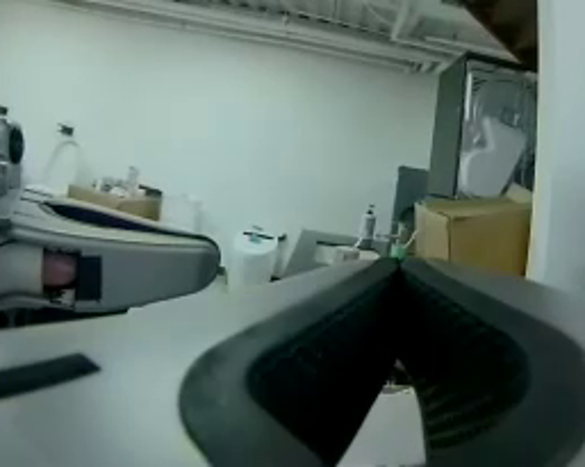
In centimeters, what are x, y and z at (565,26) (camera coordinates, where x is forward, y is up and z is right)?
(68.3, 57.5, 81.8)

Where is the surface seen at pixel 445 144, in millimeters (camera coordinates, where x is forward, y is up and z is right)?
(1823, 477, 872)

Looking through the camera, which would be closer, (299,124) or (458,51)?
(458,51)

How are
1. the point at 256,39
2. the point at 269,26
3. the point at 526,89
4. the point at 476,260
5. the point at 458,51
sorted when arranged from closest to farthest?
the point at 476,260
the point at 526,89
the point at 458,51
the point at 269,26
the point at 256,39

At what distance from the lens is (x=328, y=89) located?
338.9cm

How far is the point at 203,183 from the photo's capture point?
3.642 m

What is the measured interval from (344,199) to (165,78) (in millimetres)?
2315

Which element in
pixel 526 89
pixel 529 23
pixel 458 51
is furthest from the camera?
pixel 458 51

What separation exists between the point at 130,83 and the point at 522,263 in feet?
13.122

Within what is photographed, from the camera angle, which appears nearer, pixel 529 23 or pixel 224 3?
pixel 529 23

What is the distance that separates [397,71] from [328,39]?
86.9 cm

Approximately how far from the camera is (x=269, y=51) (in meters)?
3.391

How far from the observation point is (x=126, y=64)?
356.4 cm

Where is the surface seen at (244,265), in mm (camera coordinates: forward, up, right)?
(3283, -283, -418)

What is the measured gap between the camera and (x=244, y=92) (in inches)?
136.89

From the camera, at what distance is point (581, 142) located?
0.738 metres

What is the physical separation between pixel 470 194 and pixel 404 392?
129.7cm

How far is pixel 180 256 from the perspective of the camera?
0.514ft

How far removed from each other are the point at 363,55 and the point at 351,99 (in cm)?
51.9

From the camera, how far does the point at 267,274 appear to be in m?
3.430

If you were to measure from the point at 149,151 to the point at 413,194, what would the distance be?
2764 mm

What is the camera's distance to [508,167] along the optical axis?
1578 mm

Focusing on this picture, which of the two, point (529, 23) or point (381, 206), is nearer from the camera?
point (529, 23)
